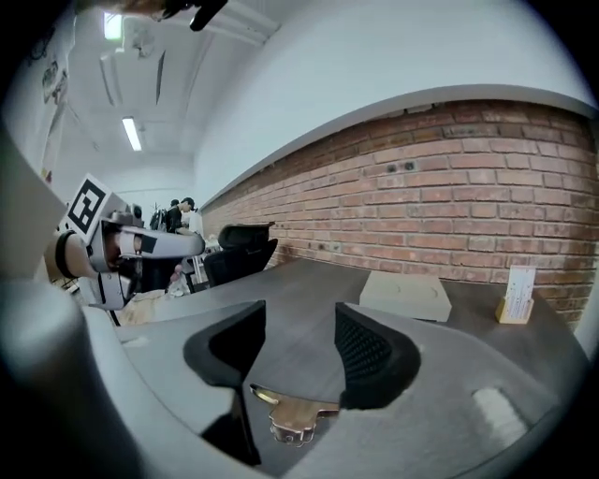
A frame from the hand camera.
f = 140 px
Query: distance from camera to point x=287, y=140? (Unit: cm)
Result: 67.0 centimeters.
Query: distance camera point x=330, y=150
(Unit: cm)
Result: 65.1 centimeters.
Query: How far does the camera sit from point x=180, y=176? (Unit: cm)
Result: 310.0 centimeters.
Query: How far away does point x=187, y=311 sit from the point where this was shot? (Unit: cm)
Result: 36.9 centimeters.
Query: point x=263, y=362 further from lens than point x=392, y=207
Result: No.
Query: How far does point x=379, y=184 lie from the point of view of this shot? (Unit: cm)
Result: 52.7 centimeters.
